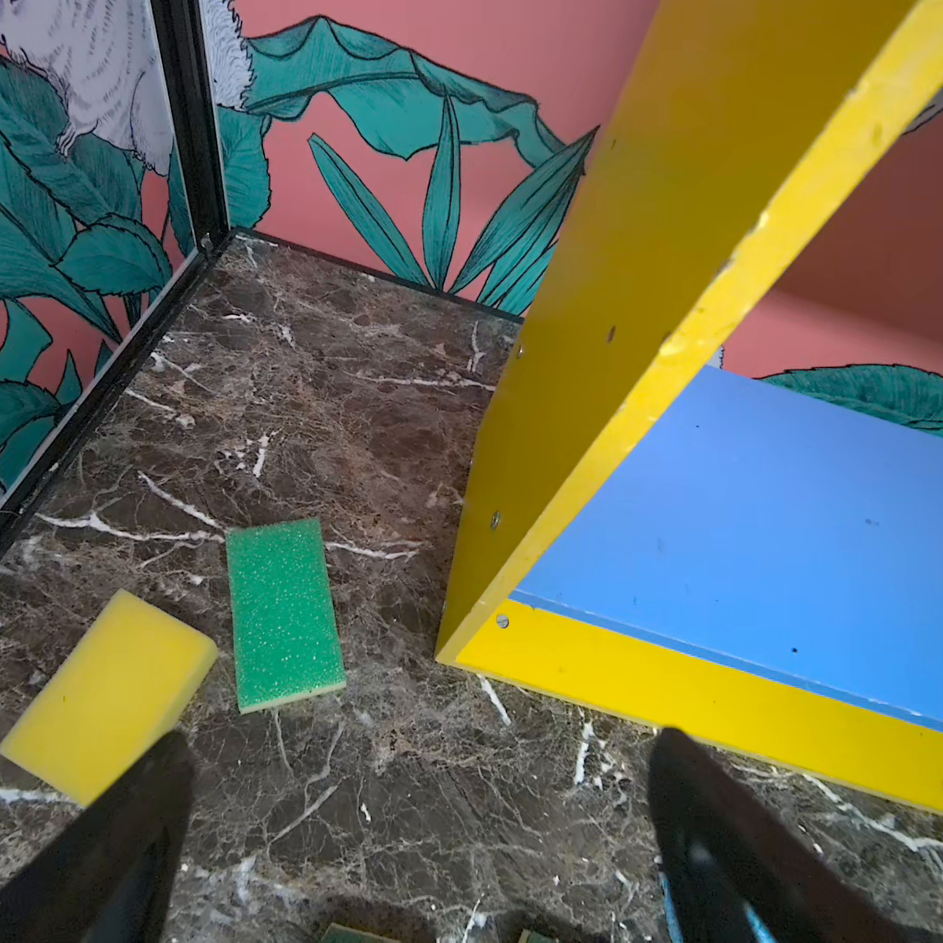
If the image were flipped left-to-right, on which side of the yellow sponge at 110,693 would the bright green sponge at 283,612 be, left or right?
(A) right (B) left
=> (B)
From the camera's viewpoint, should the yellow sponge at 110,693 be moved right or left to close the sideways gap to the bright green sponge at 283,612?
(A) right (B) left
=> (A)
